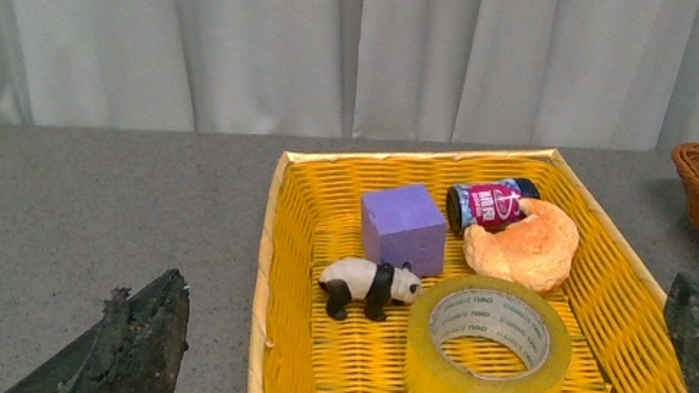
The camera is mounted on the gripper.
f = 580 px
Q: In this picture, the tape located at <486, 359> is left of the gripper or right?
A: right
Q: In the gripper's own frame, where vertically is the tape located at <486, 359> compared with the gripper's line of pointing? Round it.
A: down 0.26 m
